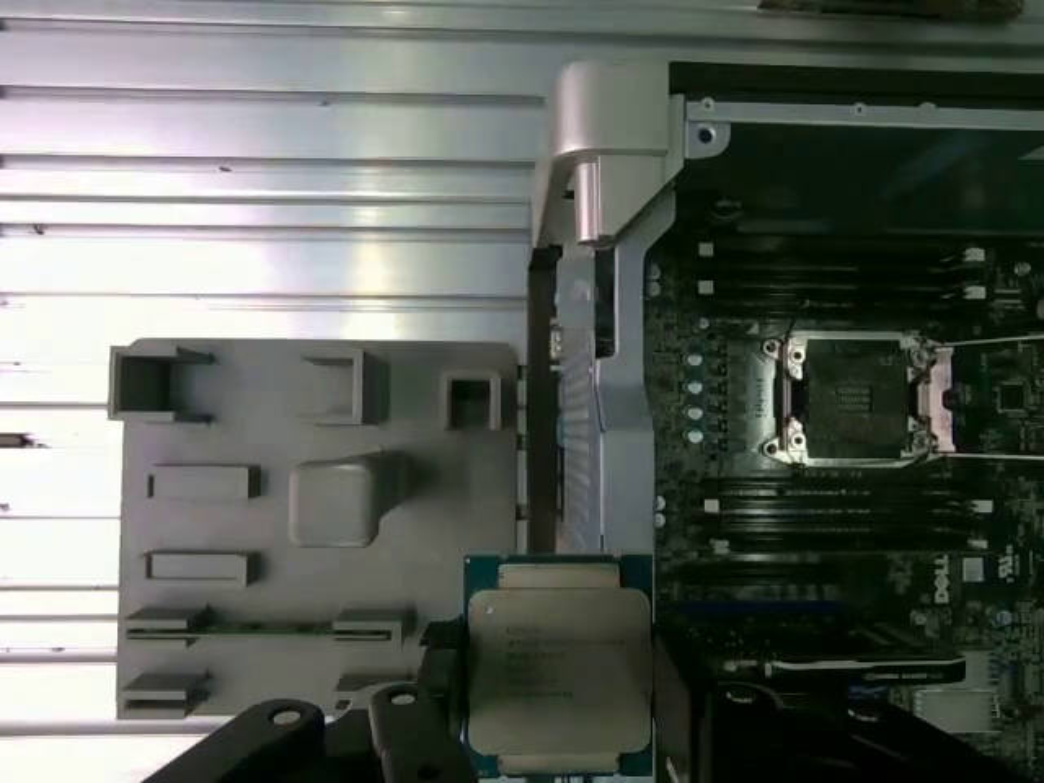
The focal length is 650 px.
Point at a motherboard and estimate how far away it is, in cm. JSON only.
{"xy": [845, 387], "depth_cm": 35.6}
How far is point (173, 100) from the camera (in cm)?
36.7
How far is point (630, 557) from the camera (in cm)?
15.4
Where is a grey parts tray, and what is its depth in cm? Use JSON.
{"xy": [314, 485], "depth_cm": 22.1}
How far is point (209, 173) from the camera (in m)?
0.37
